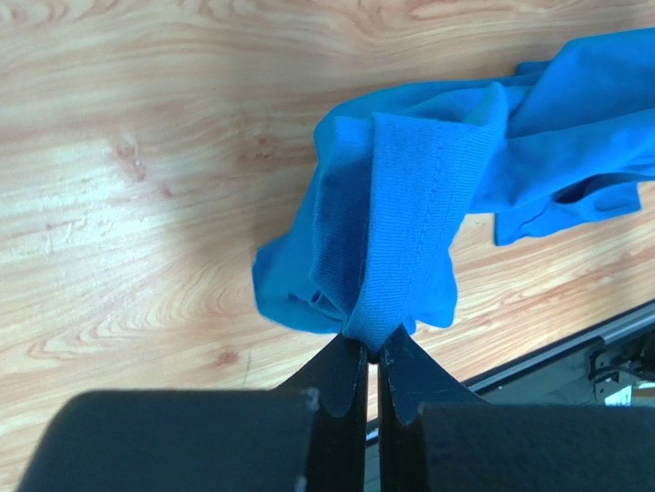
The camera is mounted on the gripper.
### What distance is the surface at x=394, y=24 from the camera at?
Looks like 35.1 cm.

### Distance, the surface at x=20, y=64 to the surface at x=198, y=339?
About 21.8 cm, straight-line.

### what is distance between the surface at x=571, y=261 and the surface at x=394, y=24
I'd say 31.6 cm.

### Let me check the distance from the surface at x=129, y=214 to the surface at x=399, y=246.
My estimate is 27.4 cm.

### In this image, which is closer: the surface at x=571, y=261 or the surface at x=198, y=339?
The surface at x=198, y=339 is the nearer one.

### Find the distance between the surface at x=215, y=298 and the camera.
Looks like 36.2 cm.

